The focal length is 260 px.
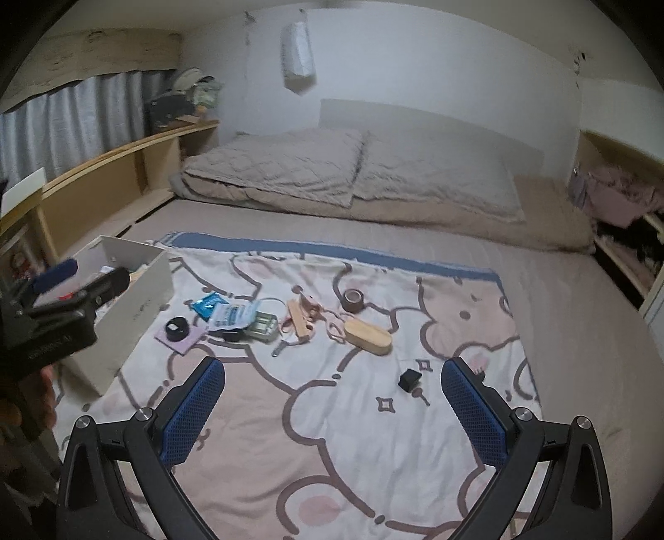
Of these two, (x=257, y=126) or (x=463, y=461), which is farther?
(x=257, y=126)

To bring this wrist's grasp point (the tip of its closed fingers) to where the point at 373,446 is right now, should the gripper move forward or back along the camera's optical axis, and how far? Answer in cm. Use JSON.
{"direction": "forward", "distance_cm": 15.1}

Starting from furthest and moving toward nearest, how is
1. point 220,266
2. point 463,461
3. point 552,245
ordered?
1. point 552,245
2. point 220,266
3. point 463,461

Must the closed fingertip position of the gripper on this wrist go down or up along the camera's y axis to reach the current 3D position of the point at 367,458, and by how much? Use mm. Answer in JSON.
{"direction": "down", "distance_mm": 182}

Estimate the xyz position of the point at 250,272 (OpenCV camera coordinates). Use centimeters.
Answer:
(-19.0, -2.8, 55.0)

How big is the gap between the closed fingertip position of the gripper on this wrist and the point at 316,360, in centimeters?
27.7

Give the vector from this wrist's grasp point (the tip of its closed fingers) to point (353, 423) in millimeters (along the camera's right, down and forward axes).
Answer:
(24, 150, 179)

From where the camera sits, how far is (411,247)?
0.719 m

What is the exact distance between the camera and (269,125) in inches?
42.06

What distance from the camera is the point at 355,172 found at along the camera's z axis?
2.861 feet

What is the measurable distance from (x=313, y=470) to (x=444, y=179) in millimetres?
922

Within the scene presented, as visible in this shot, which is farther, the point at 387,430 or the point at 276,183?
the point at 276,183

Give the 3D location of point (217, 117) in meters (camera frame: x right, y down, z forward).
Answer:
(-0.635, -0.902, 1.052)

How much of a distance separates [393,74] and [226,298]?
1136mm

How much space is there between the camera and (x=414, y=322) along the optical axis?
1.496 feet

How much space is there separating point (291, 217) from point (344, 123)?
58.0cm

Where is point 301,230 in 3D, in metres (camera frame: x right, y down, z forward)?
(-0.103, -0.169, 0.774)

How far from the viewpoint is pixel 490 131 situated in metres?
0.889

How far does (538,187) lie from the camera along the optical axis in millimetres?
884

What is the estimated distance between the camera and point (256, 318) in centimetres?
44.3

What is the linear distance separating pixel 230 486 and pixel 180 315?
346mm

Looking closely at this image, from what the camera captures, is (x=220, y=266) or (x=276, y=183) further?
(x=276, y=183)

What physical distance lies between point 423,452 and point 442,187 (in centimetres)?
82.2

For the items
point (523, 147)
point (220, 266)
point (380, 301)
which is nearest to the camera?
point (380, 301)

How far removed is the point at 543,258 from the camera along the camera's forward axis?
2.344 ft

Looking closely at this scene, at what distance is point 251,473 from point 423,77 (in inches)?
54.69

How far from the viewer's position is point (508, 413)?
6.3 cm
